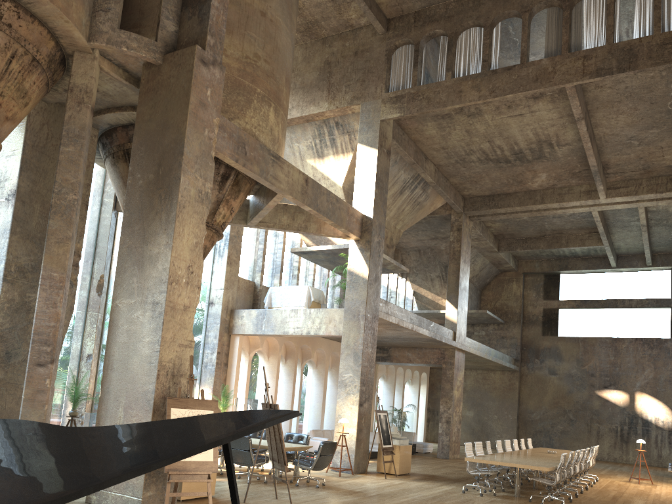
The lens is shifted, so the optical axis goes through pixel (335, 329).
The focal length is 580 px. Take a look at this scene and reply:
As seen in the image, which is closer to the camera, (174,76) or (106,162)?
(174,76)

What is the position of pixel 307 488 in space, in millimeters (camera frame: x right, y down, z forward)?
(-534, 2967, 10790)

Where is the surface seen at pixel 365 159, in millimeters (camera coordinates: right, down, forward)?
(741, -4318, 14631)

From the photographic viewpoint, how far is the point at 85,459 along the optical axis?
44.8 inches

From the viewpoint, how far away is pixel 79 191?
8223mm

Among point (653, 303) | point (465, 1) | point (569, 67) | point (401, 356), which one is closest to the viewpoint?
point (569, 67)

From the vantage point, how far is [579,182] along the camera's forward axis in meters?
18.8

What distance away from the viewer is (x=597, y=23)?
1255 centimetres

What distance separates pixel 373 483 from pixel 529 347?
18394mm

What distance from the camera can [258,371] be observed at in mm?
55602

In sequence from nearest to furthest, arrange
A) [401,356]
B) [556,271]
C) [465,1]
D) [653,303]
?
1. [465,1]
2. [401,356]
3. [653,303]
4. [556,271]

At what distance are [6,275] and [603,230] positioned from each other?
19804 mm

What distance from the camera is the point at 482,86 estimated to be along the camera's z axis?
13311 mm

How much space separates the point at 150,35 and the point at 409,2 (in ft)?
23.4

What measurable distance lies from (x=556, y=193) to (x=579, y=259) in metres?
9.16

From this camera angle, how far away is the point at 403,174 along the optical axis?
18180 mm

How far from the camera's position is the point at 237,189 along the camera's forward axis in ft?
38.0

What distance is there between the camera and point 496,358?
24419 mm

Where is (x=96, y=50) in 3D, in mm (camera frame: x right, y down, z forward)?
(-3481, -4051, 8371)

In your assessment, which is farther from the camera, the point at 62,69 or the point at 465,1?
the point at 465,1

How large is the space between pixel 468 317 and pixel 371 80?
49.7ft

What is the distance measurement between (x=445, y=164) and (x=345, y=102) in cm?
448

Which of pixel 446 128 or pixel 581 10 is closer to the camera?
pixel 581 10
